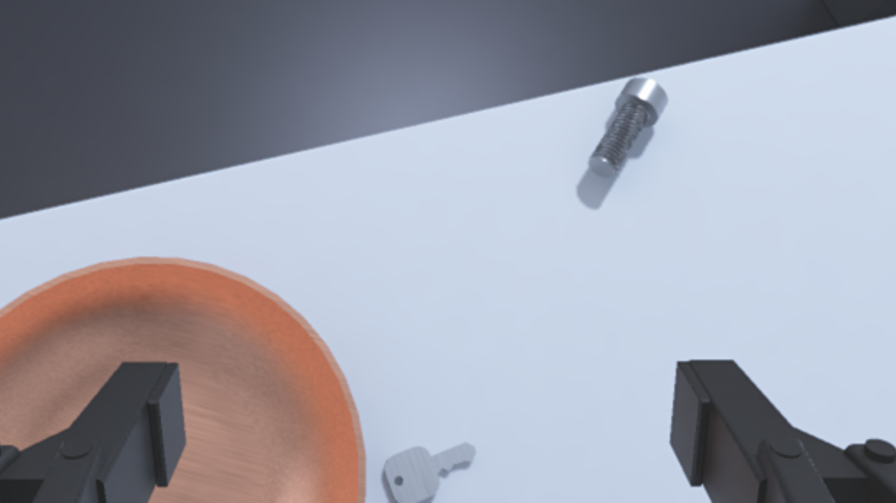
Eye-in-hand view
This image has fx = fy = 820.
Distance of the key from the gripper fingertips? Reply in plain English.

Distance from the fingertips to the key: 8.3 inches.

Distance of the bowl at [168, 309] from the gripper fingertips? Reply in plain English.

Distance from the fingertips to the bowl: 8.6 inches.

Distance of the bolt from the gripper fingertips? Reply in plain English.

Distance from the fingertips to the bolt: 11.7 inches.

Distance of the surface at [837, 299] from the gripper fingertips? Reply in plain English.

Distance from the fingertips to the surface at [837, 299]: 13.6 inches.

